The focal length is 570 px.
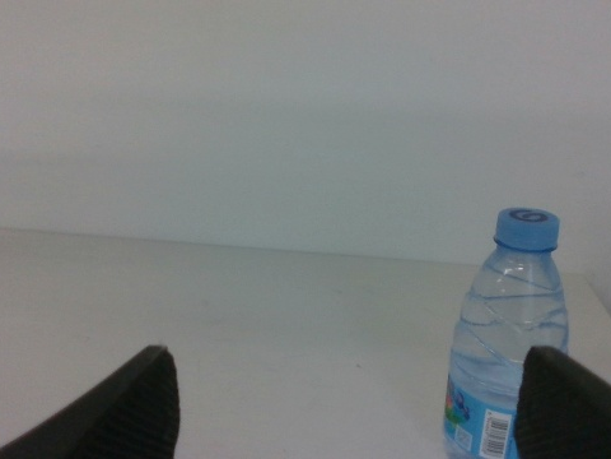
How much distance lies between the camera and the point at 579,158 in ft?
1.932

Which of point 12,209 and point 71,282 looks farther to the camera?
point 12,209

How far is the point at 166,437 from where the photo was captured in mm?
110

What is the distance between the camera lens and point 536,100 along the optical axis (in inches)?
22.63

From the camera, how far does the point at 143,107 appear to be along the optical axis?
64.3 centimetres

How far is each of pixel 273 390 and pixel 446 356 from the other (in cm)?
14.9

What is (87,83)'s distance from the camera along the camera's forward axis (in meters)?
0.643

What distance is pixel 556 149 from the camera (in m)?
0.589

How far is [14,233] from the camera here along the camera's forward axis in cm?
68.1

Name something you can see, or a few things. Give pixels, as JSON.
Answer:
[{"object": "single blue-capped water bottle", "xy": [503, 344]}]

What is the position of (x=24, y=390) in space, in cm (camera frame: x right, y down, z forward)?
(-20.0, 11.5, 41.9)

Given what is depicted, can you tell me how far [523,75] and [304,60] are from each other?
0.220 m

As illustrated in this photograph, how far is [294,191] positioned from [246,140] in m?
0.078

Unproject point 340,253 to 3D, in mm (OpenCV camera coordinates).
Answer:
(41, 28, 670)

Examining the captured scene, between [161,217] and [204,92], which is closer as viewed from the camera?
[204,92]

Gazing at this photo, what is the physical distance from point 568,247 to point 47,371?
20.58 inches

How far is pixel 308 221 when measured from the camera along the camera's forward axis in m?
0.663

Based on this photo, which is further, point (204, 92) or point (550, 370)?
point (204, 92)
